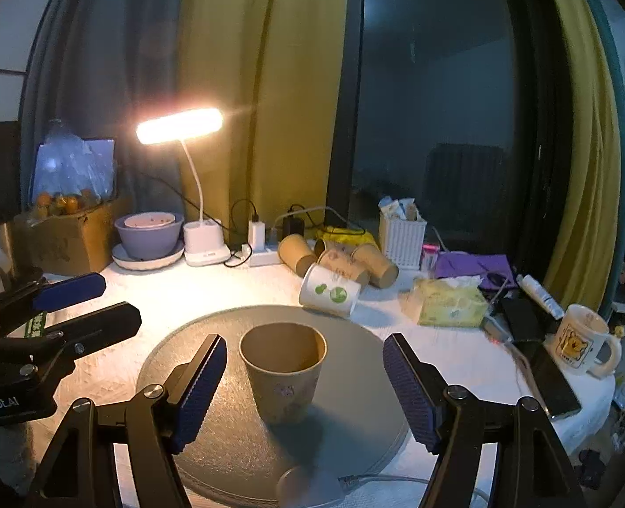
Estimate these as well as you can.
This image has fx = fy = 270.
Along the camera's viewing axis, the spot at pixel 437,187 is 80.1 centimeters out.
